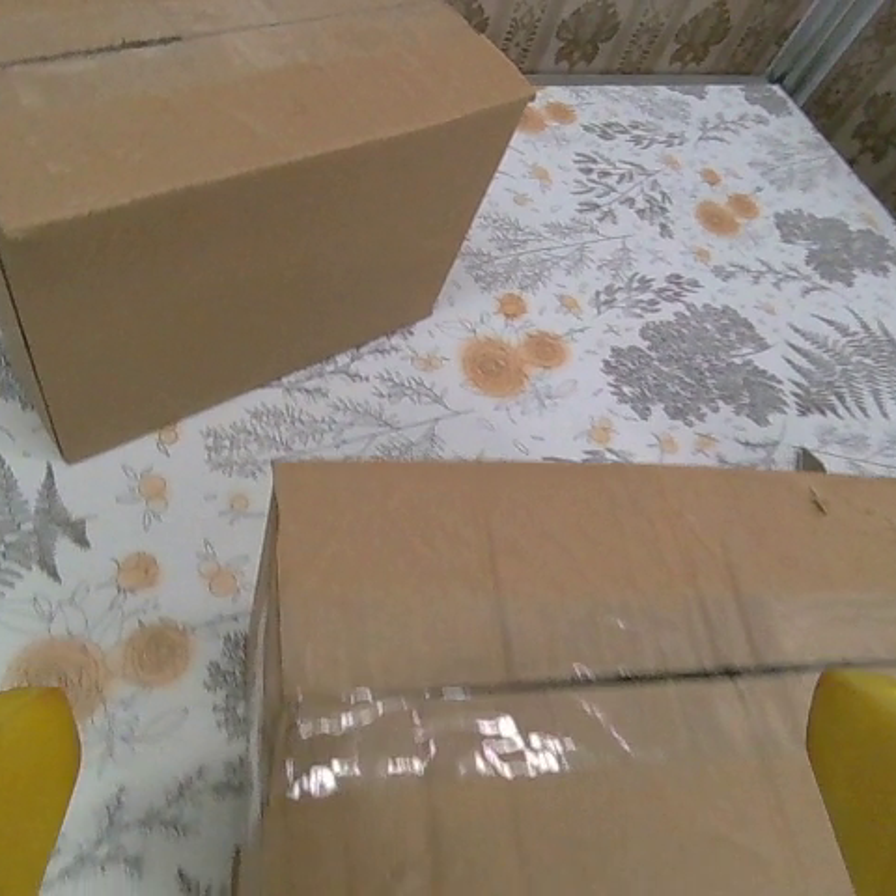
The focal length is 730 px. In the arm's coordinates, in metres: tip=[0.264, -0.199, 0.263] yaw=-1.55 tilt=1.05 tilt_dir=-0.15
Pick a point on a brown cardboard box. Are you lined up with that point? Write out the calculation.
Brown cardboard box: pixel (195, 196)
Going straight down, the gripper lands at: (330, 801)
Offset right in the image ≈ -0.059 m
Offset up in the image ≈ 0.190 m
Image right, in the arm's axes = (cos(yaw), sin(yaw)) = (cos(-1.55), sin(-1.55)) = (0.021, -1.000)
Image up, in the arm's axes = (-sin(yaw), cos(yaw)) = (1.000, 0.021)
Move = offset right × image right + offset up × image up = -0.059 × (0.021, -1.000) + 0.190 × (1.000, 0.021) = (0.189, 0.063) m
Goal = tip + move = (0.264, -0.199) + (0.189, 0.063) = (0.453, -0.136) m
Length of the move = √(0.189² + 0.063²) = 0.199 m
Lined up (within 0.02 m)? 0.199 ≥ 0.02, so no
